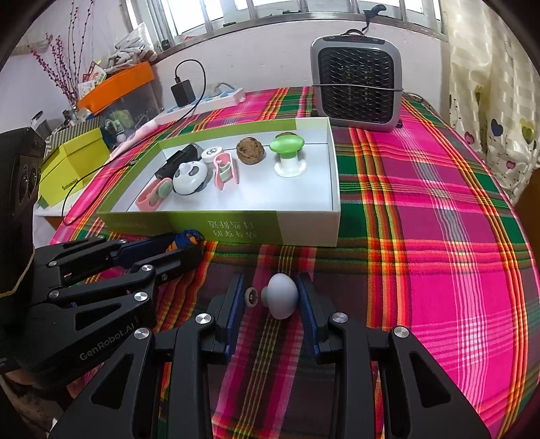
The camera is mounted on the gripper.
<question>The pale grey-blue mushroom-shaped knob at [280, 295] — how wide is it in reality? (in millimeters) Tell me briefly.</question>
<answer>19 millimetres wide.</answer>
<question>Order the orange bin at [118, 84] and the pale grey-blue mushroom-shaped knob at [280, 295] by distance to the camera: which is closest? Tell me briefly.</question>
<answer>Closer: the pale grey-blue mushroom-shaped knob</answer>
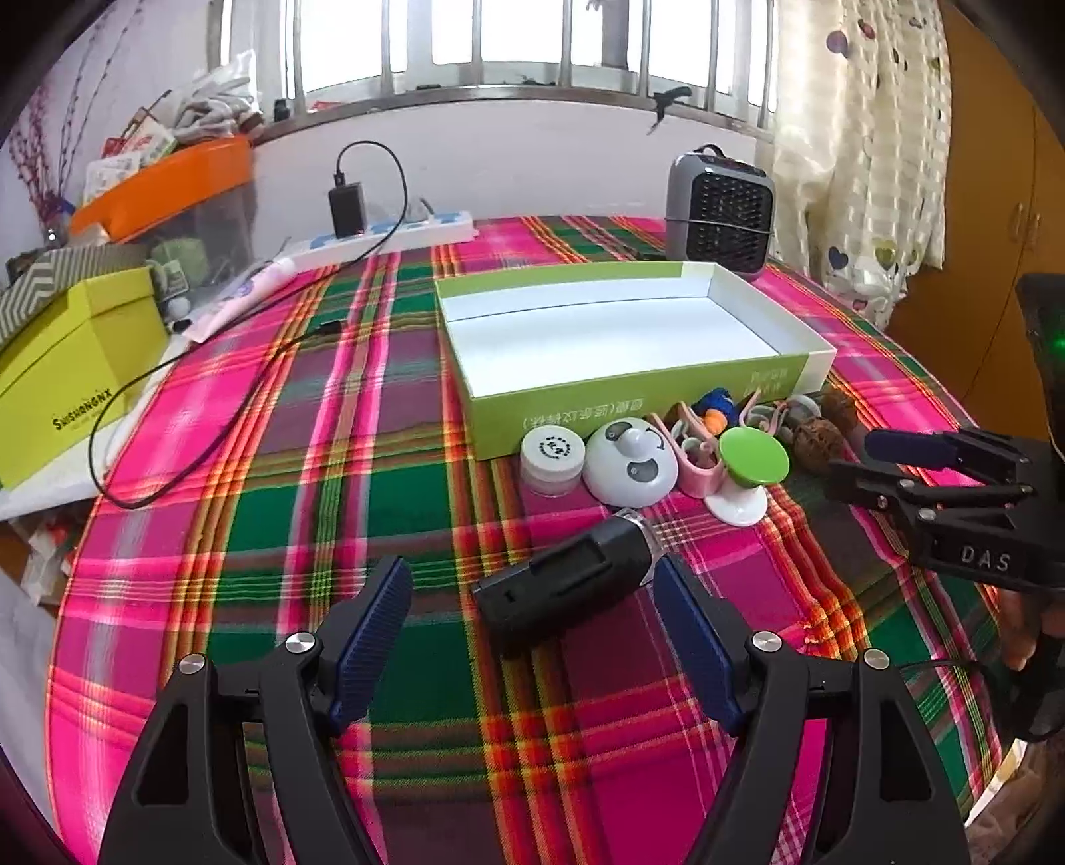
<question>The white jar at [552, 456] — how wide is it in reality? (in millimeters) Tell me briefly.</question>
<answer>26 millimetres wide.</answer>
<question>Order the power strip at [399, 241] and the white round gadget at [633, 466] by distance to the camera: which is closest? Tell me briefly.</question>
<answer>Closer: the white round gadget</answer>
